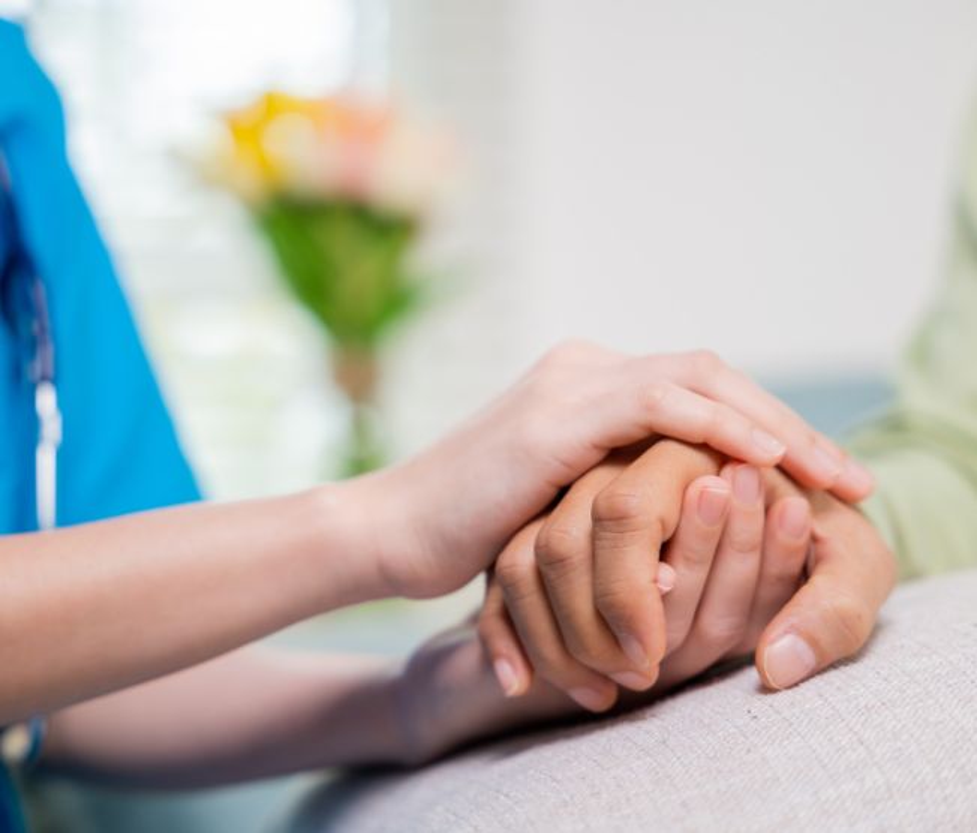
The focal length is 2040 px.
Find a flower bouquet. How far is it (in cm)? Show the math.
Pixel: (340, 225)
Edges: (310, 99), (382, 462)
Size in pixels = sqrt((382 - 310)^2 + (462 - 99)^2) = 370 px
True size ≈ 38.0 cm
Depth = focal length * true size / size in pixels = 2040 * 38.0 / 370 = 209.5 cm
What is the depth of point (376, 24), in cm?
288.6
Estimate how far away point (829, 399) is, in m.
1.830
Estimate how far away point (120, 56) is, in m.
2.715
